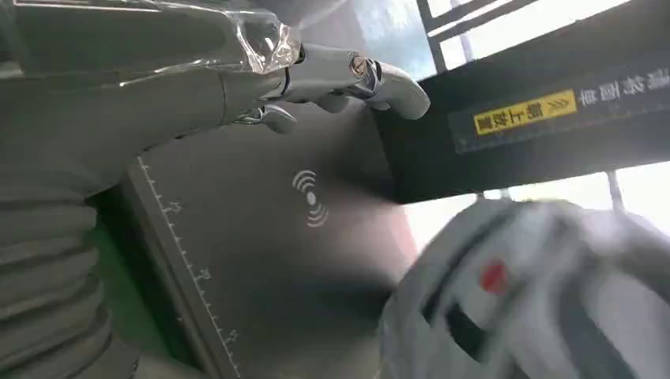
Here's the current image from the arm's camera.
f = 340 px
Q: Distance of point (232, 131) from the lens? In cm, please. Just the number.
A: 25.6
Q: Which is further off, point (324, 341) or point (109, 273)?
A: point (324, 341)
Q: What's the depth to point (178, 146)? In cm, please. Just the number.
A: 22.1
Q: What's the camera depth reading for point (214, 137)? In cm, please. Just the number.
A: 24.3
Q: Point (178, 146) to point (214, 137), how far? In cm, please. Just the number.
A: 2.8
